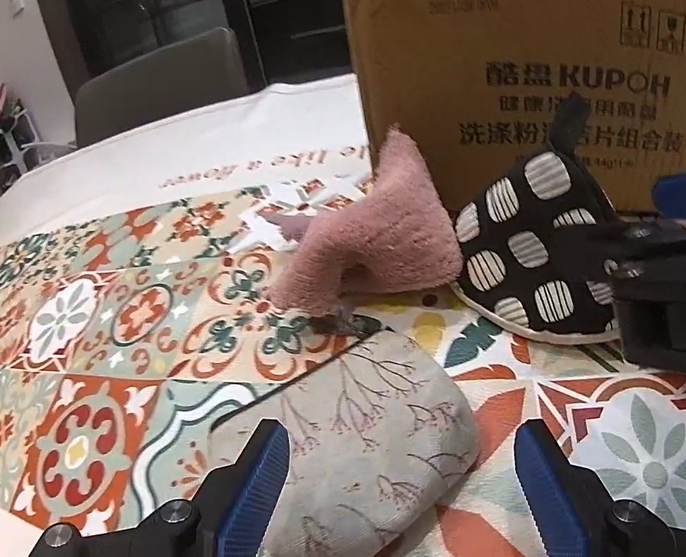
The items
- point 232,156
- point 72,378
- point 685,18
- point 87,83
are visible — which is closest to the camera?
point 685,18

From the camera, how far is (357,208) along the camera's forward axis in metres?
0.184

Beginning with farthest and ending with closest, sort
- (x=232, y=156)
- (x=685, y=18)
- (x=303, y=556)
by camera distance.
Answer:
(x=232, y=156)
(x=685, y=18)
(x=303, y=556)

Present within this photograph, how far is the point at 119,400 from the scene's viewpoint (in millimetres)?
212

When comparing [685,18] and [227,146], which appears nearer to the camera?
[685,18]

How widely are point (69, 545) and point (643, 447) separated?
186 millimetres

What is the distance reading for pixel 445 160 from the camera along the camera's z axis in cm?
23.1

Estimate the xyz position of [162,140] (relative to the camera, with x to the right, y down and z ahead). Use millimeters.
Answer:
(-255, -194, 548)

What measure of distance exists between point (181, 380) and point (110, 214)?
0.897 ft

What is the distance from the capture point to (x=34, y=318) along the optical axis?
297mm

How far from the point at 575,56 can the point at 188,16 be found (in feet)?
5.372

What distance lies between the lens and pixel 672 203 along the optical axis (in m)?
0.134

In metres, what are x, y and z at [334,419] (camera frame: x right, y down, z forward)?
(-0.004, 0.055, 0.164)

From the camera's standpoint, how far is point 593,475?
0.078m

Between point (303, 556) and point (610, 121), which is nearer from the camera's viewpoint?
point (303, 556)

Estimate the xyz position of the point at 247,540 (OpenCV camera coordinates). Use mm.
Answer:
(-23, 56, 81)

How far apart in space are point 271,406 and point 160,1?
171.8 cm

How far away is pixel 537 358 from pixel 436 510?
8.1cm

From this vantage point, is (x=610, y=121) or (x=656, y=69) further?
(x=610, y=121)

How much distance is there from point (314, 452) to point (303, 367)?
0.182 feet

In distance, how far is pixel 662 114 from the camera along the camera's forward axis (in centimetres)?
17.6

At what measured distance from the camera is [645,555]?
5.1 centimetres

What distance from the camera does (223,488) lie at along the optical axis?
8.6 centimetres
